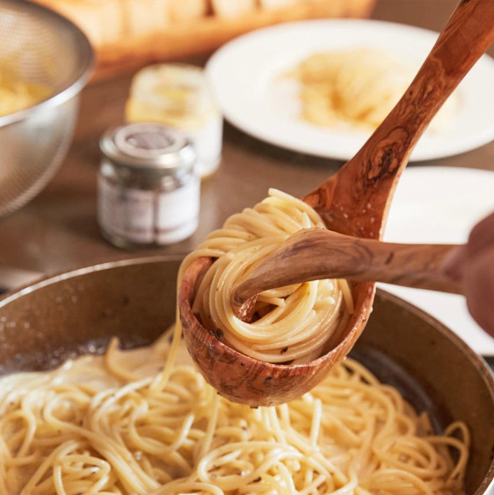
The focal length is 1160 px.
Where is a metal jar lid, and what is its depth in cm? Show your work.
Position in the image: (148, 147)
Edge pixels: (99, 141), (194, 153)
Apparent span = √((194 − 99)² + (153 − 141)²) = 96 px
Physical span ≈ 5.7 cm
Distance = focal length × physical span ÷ apparent span = 1160 × 5.7 ÷ 96 = 68.9 cm
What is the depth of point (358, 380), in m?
0.599
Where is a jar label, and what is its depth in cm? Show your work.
Position in the image: (149, 212)
Edge pixels: (98, 210), (197, 214)
Apparent span = √((197 − 98)² + (214 − 210)²) = 99 px
Physical span ≈ 6.0 cm
Distance = focal length × physical span ÷ apparent span = 1160 × 6.0 ÷ 99 = 70.3 cm
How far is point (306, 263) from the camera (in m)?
0.466
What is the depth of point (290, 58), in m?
0.906
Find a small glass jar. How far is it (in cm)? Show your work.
Position in the image: (147, 187)
Edge pixels: (145, 123), (149, 246)
Apparent span = √((149 − 145)² + (246 − 123)²) = 123 px
Physical span ≈ 7.3 cm
Distance = focal length × physical span ÷ apparent span = 1160 × 7.3 ÷ 123 = 68.8 cm
